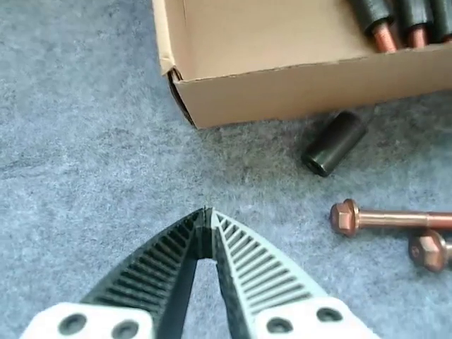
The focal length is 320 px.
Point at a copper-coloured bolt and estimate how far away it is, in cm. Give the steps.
Location: (431, 252)
Edge pixels: (420, 265), (439, 235)
Size in pixels = √((439 − 420)² + (265 − 235)²) = 36 px
Real size ≈ 1.7 cm
Distance from the camera = focal length × real size / size in pixels = 320 × 1.7 / 36 = 15.1 cm
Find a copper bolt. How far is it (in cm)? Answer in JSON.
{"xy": [347, 219], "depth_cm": 15.6}
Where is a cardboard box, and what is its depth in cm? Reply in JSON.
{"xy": [242, 60], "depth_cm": 19.4}
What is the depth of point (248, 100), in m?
0.152
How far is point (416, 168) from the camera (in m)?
0.171
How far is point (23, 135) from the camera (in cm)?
19.7
